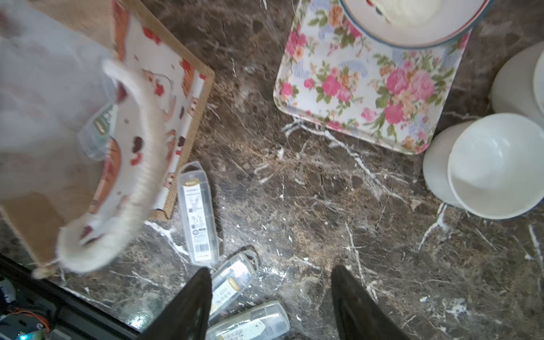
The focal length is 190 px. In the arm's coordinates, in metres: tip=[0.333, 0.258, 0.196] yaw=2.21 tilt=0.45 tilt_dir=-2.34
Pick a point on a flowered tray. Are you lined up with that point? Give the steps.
Flowered tray: pixel (365, 87)
Going straight down, the gripper lands at: (281, 203)
Gap right in the picture ≈ 0.113 m
Gap up in the picture ≈ 0.152 m
Picture right, in the arm's axes = (cos(yaw), sin(yaw)) = (cos(2.21), sin(2.21)) = (-0.597, 0.803)
Picture up, in the arm's axes = (-sin(yaw), cos(yaw)) = (-0.803, -0.597)
Move = gap right × picture right + gap up × picture up = 0.113 × (-0.597, 0.803) + 0.152 × (-0.803, -0.597) = (-0.190, 0.000) m
Goal = tip + move = (0.333, 0.258) + (-0.190, 0.000) = (0.143, 0.258) m
Distance to move = √((-0.190)² + 0.000²) = 0.190 m
Lined up (within 0.02 m)? 0.190 ≥ 0.02, so no
